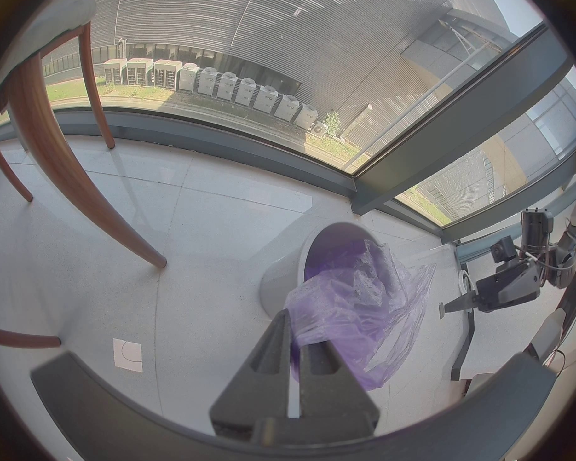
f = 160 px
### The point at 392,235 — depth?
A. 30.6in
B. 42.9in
A.

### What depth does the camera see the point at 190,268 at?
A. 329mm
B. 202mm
A.

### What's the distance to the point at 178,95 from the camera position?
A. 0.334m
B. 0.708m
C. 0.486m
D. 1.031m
A.

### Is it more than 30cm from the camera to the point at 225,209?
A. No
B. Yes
B.

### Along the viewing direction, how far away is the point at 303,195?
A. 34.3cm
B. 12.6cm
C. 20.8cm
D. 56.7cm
D.

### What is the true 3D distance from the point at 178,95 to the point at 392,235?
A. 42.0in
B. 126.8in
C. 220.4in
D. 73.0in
A.

